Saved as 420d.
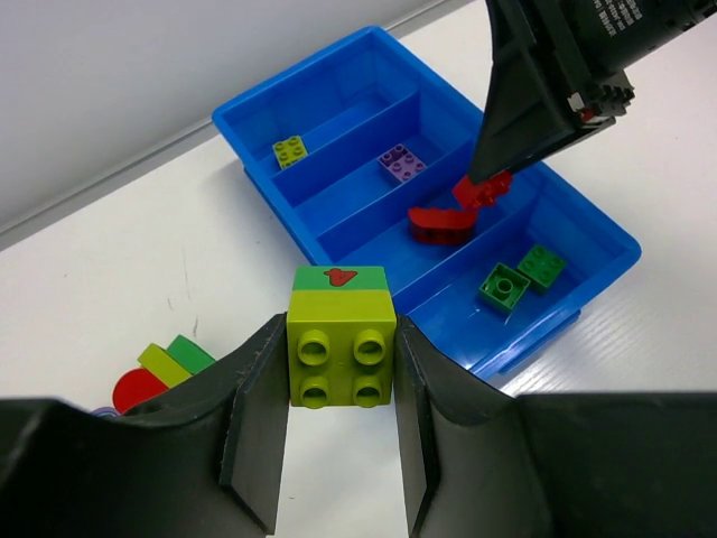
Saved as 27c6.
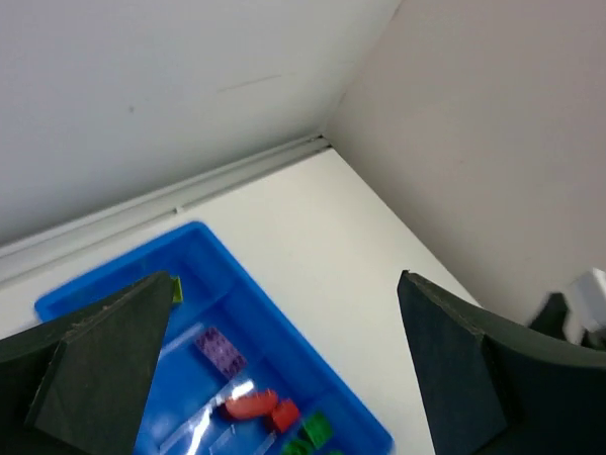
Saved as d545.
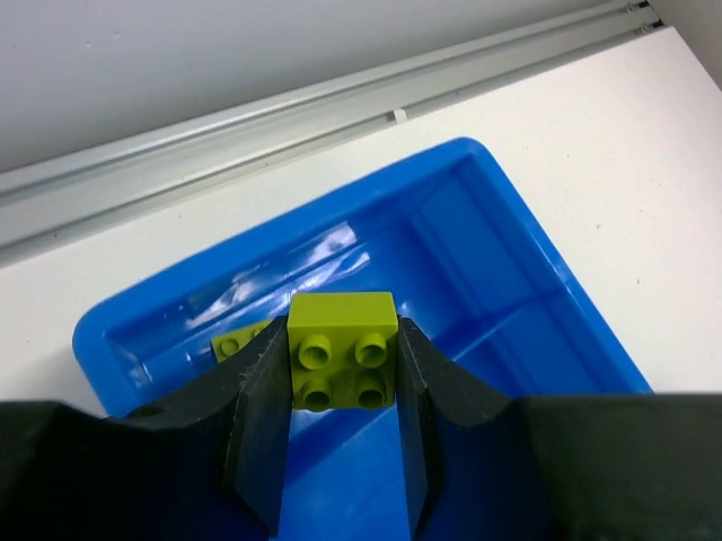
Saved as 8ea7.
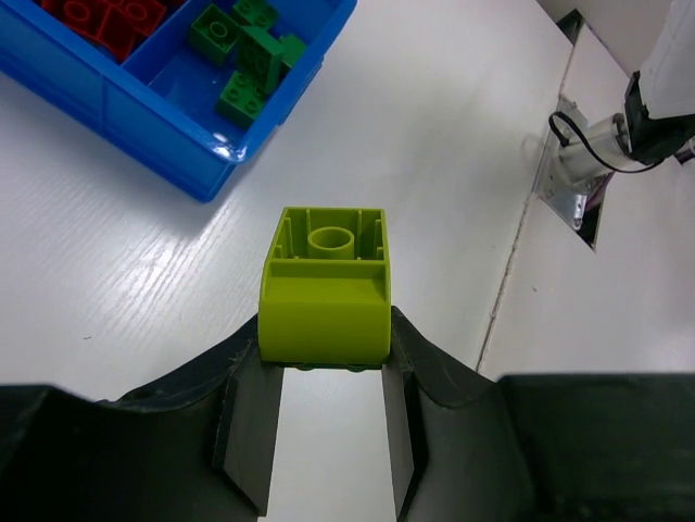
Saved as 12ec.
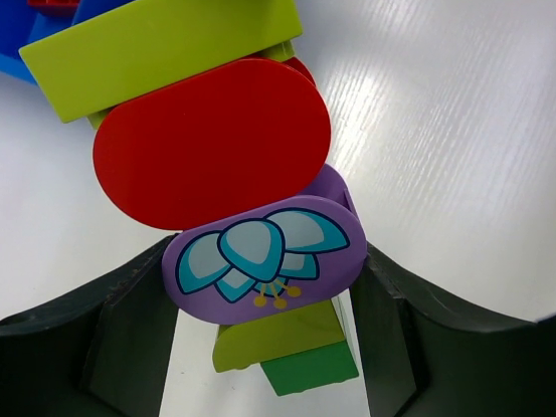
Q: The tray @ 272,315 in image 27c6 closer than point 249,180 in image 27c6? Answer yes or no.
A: yes
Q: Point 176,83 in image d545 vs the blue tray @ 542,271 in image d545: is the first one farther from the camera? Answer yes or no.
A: yes
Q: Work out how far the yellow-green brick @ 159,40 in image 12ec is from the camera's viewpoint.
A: 87 mm
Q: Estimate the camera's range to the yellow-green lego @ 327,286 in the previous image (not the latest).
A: 105 mm
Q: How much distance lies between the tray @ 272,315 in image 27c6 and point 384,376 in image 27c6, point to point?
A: 227 mm
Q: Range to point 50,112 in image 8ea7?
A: 284 mm
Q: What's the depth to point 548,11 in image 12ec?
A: 265 mm
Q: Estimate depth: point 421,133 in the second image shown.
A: 777 mm
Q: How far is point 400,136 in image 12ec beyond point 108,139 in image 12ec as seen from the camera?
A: 182 mm
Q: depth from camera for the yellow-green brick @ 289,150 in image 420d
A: 467 mm
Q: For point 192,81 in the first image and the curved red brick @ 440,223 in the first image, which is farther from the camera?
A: point 192,81 in the first image
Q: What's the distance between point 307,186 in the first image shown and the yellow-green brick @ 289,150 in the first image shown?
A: 53 mm
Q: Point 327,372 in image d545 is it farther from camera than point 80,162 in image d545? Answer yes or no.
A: no
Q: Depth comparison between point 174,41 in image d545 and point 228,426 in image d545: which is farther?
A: point 174,41 in image d545
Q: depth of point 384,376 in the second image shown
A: 575 mm
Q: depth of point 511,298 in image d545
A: 244 mm
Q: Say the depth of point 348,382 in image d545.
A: 130 mm
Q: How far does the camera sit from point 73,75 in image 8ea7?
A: 249 mm
